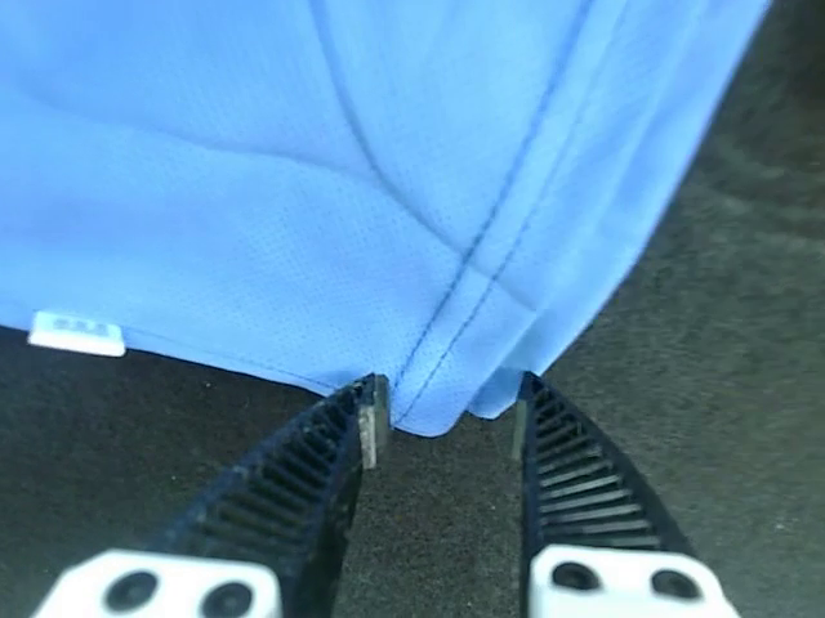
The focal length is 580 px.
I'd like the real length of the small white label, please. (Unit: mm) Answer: 20
